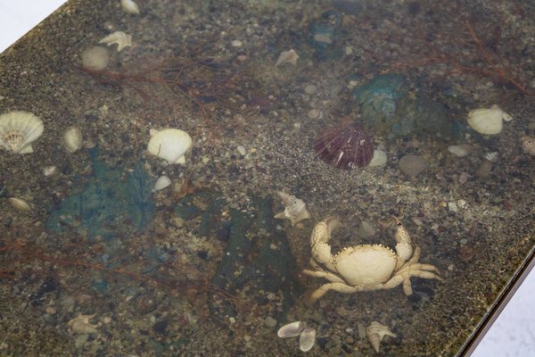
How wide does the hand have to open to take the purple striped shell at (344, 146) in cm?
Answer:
roughly 6.1 cm
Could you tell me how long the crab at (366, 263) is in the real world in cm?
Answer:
Best guess, 12.5 cm.
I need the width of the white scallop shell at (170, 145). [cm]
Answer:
The white scallop shell at (170, 145): about 4.5 cm.
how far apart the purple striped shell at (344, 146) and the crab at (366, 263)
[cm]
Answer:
It comes to 12.9 cm.
